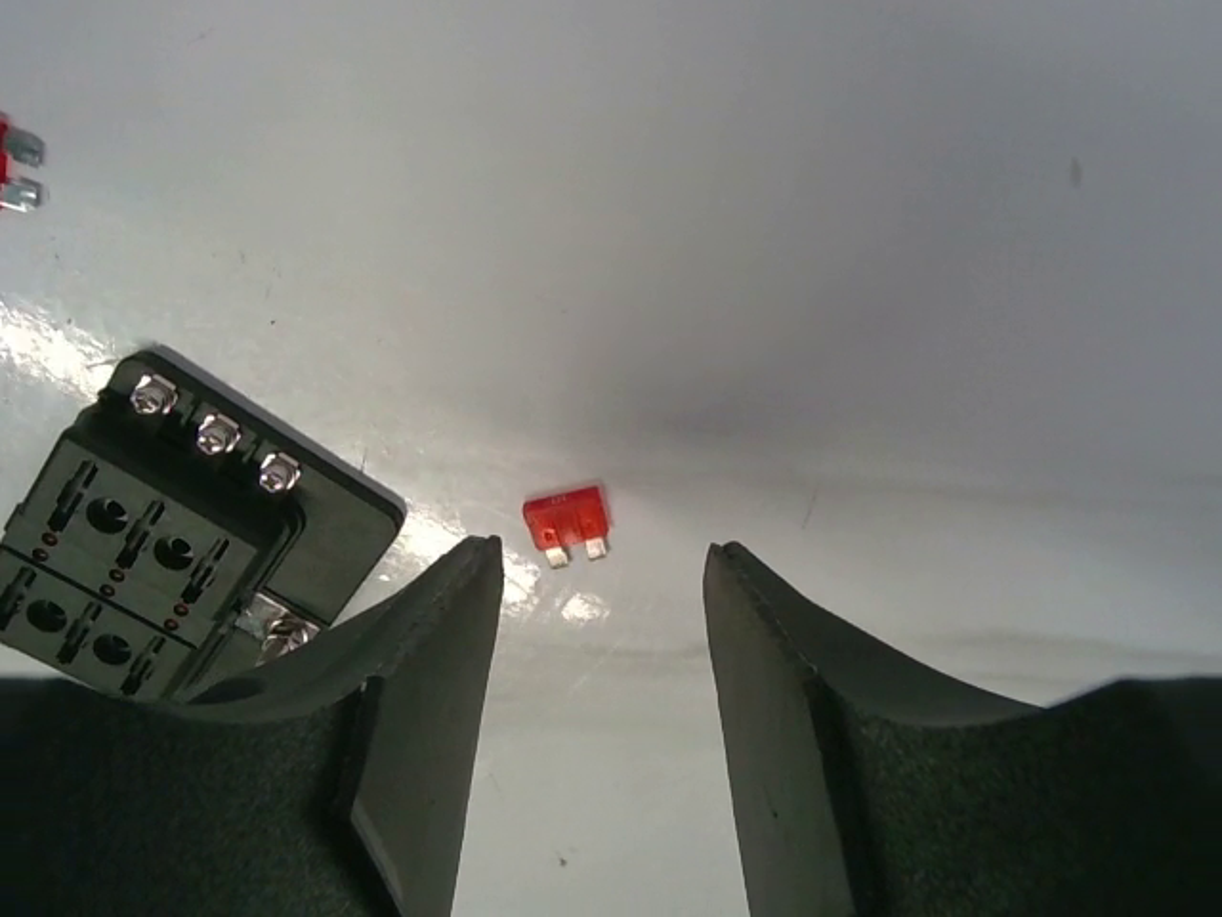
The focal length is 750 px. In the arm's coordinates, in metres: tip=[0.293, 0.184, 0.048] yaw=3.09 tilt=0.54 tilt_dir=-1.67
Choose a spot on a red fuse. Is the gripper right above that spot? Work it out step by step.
Red fuse: at (562, 520)
Spot straight below the gripper: (589, 491)
Gap right in the image ≈ -0.007 m
Gap up in the image ≈ -0.007 m
Image right, in the arm's axes = (cos(yaw), sin(yaw)) = (cos(3.09), sin(3.09)) = (-0.999, 0.052)
Image up, in the arm's axes = (-sin(yaw), cos(yaw)) = (-0.052, -0.999)
Move = gap right * image right + gap up * image up = -0.007 * (-0.999, 0.052) + (-0.007) * (-0.052, -0.999) = (0.007, 0.007) m
Target = tip + move = (0.293, 0.184) + (0.007, 0.007) = (0.300, 0.191) m
Length of the move = sqrt(0.007^2 + 0.007^2) = 0.010 m
Lined up (within 0.02 m)? 0.010 < 0.02, so yes
